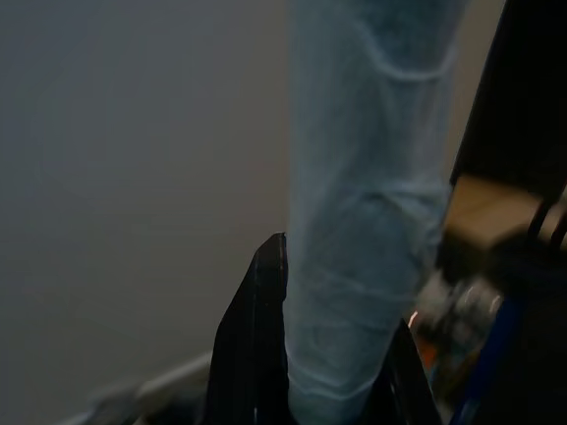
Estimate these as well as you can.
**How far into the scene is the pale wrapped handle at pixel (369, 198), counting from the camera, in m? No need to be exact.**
0.06 meters

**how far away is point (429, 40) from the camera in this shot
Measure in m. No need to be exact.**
0.05 meters

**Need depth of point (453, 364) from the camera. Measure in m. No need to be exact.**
0.86 meters

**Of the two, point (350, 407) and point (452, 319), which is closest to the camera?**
Point (350, 407)

